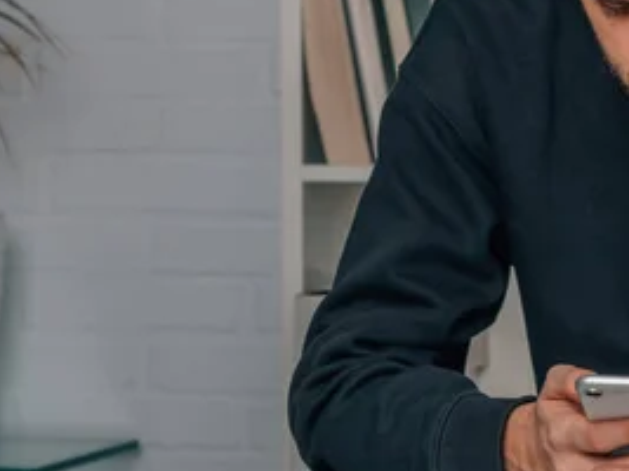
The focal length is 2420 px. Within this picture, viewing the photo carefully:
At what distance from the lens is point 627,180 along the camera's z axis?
1.84 meters

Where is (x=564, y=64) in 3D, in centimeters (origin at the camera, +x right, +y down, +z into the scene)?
(19, -13, 186)

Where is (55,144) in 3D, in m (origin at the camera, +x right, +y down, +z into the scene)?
(-0.34, -0.12, 3.17)

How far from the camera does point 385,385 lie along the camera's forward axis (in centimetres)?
174

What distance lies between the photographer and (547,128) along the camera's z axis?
1.86 m

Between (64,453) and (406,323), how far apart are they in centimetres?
127

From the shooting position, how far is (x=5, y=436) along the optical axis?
3165mm

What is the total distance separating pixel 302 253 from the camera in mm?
2814

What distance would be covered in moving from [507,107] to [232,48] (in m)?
1.28

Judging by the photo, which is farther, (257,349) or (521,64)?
(257,349)

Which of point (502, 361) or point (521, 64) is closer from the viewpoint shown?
point (521, 64)

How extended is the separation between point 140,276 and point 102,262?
2.1 inches

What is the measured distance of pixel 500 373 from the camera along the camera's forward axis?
9.88 ft

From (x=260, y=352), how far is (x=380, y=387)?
1401 mm

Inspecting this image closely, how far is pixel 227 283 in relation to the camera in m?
3.13

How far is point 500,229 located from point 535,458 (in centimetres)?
34

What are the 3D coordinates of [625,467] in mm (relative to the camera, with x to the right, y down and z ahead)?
(199, 149, 1547)

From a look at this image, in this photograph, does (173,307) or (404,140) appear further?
(173,307)

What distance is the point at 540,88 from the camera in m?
1.86

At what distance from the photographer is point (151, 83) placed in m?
3.13

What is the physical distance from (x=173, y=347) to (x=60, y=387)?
6.5 inches
